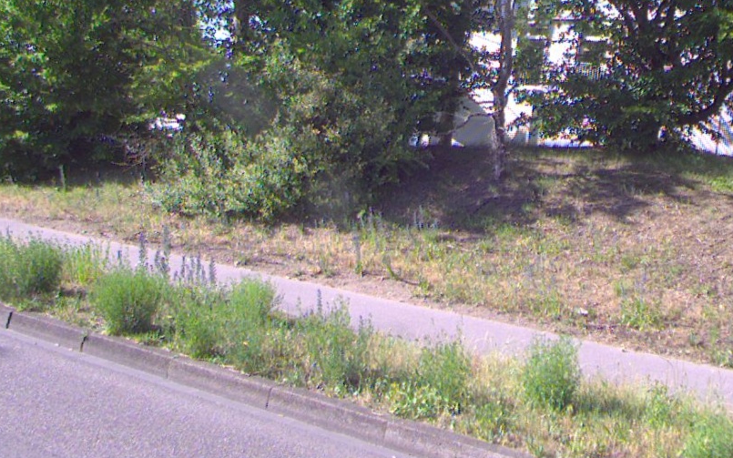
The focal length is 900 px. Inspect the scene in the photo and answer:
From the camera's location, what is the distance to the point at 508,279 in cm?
1127

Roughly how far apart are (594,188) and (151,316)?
26.3ft

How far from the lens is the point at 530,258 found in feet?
38.9

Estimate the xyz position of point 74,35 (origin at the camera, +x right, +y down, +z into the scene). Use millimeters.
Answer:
(-5419, -3476, 17189)

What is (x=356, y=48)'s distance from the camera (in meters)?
15.7

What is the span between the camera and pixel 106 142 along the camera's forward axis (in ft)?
57.7

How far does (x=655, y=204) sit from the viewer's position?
12.8 m

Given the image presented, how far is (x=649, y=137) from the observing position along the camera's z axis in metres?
14.8

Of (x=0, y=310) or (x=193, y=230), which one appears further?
(x=193, y=230)

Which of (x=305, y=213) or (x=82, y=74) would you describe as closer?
(x=305, y=213)

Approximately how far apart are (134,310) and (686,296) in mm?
6273

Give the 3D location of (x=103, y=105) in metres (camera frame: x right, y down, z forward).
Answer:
(-4.77, -2.19, 16.83)

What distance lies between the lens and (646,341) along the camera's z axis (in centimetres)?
922

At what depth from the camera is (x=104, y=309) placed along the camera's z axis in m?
7.51

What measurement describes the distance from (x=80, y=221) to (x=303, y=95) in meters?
4.08

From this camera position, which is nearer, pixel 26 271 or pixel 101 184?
pixel 26 271

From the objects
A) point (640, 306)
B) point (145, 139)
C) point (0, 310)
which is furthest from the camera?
point (145, 139)

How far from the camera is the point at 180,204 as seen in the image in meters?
14.9

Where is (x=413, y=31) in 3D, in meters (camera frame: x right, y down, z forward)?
(0.87, -3.39, 15.97)

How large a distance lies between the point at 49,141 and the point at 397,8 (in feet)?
23.6

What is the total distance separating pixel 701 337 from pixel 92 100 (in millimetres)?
12351

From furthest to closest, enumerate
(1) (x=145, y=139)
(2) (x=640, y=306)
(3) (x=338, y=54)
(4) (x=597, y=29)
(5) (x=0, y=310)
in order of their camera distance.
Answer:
(1) (x=145, y=139) → (3) (x=338, y=54) → (4) (x=597, y=29) → (2) (x=640, y=306) → (5) (x=0, y=310)

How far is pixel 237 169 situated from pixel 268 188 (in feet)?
2.66
